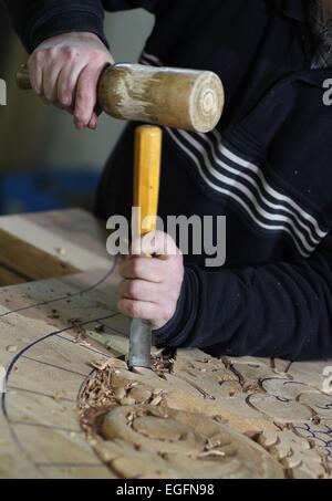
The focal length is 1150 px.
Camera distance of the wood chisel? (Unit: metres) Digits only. 1.31
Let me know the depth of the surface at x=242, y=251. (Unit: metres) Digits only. 1.60
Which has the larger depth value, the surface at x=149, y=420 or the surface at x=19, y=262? surface at x=19, y=262
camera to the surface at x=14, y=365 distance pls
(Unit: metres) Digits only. 1.30
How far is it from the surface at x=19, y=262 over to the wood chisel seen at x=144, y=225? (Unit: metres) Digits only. 0.47
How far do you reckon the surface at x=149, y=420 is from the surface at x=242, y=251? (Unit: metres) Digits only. 0.42
